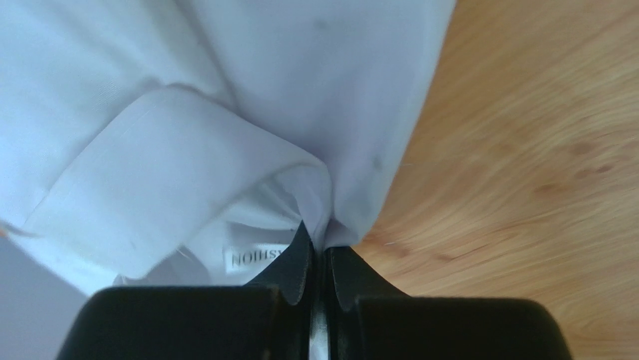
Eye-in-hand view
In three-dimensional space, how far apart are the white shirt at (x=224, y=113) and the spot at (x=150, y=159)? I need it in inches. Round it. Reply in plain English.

That's roughly 2 in.

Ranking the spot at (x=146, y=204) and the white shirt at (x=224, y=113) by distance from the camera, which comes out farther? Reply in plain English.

My answer is the spot at (x=146, y=204).

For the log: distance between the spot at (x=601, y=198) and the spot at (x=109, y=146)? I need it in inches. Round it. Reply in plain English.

roughly 8 in

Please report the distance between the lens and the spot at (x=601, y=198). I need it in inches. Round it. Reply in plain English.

Roughly 5 in.

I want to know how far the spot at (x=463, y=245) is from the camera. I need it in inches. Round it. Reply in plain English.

The spot at (x=463, y=245) sits about 6 in away.

